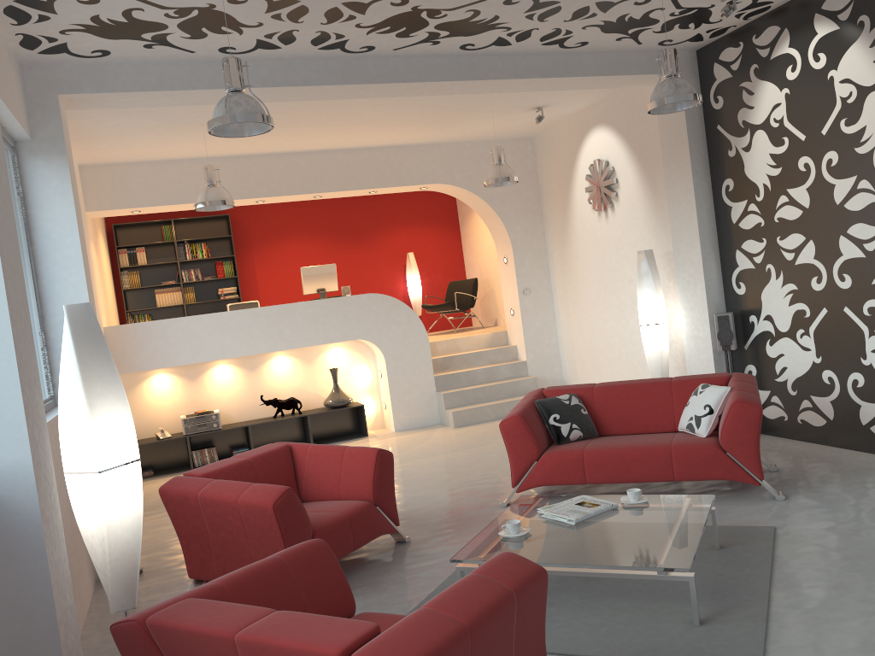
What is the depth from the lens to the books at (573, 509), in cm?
428.0
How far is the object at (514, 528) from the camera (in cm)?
403.6
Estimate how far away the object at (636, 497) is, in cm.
432.4
